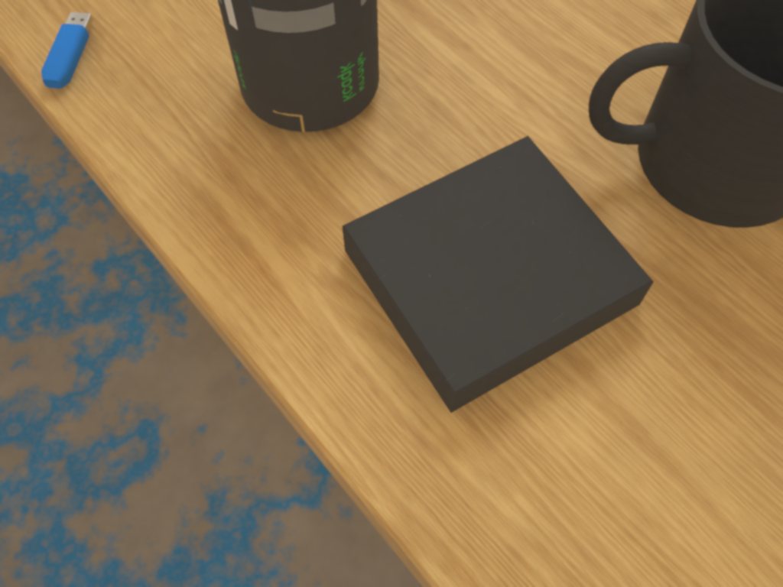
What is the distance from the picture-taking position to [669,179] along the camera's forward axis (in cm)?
37.5

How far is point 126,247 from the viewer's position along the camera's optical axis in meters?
1.11

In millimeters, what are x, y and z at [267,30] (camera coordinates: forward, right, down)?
(342, -55, -117)

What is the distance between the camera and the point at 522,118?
1.349 feet

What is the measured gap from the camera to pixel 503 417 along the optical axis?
0.33m

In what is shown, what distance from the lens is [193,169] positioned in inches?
15.60

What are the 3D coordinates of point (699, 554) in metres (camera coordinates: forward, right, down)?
(0.304, 0.122, 0.104)

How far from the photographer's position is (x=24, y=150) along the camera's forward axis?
1.20 m

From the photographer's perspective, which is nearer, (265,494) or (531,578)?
(531,578)

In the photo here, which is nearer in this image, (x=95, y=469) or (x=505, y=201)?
(x=505, y=201)

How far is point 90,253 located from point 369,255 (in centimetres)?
87.8

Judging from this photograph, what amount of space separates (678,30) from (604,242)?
0.17 m

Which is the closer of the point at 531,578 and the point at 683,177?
the point at 531,578

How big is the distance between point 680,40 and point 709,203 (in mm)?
78

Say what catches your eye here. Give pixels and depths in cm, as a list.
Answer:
- plug (66,50): 42.3 cm
- box (492,270): 33.9 cm

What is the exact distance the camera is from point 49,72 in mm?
416

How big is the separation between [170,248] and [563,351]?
0.19 metres

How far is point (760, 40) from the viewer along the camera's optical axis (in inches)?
14.96
